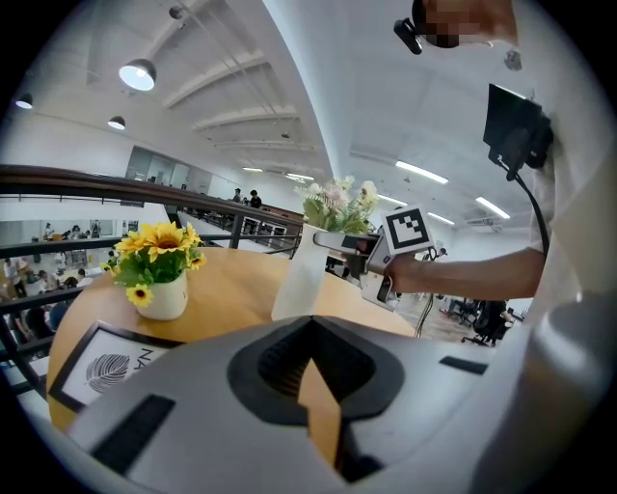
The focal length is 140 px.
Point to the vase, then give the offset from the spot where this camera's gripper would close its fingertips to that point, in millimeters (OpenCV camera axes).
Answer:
(296, 286), offset (-33, 19, 156)

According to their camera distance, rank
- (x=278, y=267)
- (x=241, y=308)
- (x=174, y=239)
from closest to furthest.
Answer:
(x=174, y=239) → (x=241, y=308) → (x=278, y=267)

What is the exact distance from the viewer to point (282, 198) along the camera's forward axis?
17.338 ft

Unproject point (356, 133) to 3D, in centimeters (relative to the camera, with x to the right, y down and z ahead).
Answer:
(104.4, -255.7, 269.6)

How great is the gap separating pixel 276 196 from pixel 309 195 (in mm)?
5500

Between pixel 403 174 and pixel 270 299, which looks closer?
pixel 270 299

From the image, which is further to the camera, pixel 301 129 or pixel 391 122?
pixel 301 129

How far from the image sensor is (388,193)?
4838 millimetres

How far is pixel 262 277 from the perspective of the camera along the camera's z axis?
49.5 centimetres

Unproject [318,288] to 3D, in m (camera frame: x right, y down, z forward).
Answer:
(0.018, 0.081, 0.281)

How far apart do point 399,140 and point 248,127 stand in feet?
12.644

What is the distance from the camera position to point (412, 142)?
2.270 m

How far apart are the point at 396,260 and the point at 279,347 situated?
21.6 centimetres

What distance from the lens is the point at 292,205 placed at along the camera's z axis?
528.4 centimetres

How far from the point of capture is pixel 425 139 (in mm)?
2012

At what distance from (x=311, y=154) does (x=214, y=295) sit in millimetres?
4754

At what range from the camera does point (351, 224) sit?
28.2cm

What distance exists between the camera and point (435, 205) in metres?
4.180
